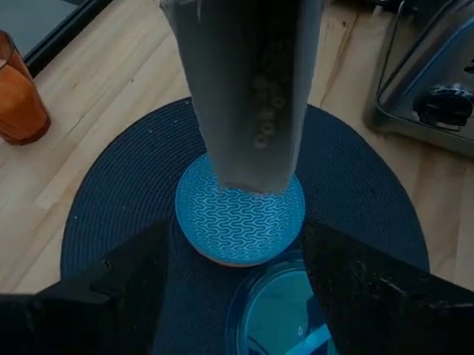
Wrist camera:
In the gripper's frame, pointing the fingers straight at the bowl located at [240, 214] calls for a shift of 0.6 inches right and 2.8 inches down.
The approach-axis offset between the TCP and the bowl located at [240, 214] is 6.5 inches.
